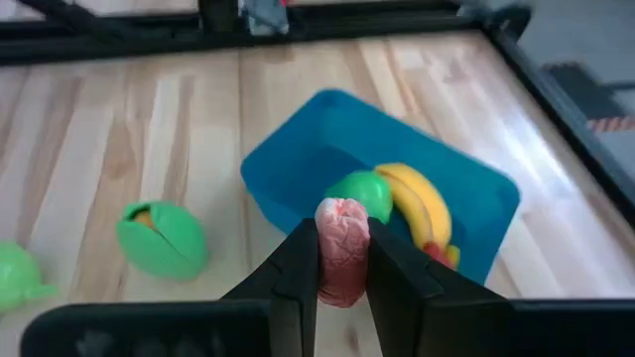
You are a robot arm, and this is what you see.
depth excess of the spot at pixel x=481, y=111 over the spot at pixel x=87, y=253: 11.0 centimetres.
depth excess of the spot at pixel x=200, y=44 over the spot at pixel x=572, y=265: 14.2 centimetres.
depth excess of the spot at pixel x=501, y=159 over the spot at pixel x=536, y=229: 4.5 centimetres.
the spot at pixel x=128, y=245 distance to camera: 20.7 centimetres.
d(the spot at pixel x=536, y=229, the spot at pixel x=481, y=111): 15.3 centimetres.
the spot at pixel x=572, y=265 to the spot at pixel x=200, y=44 straight line: 47.3 centimetres.
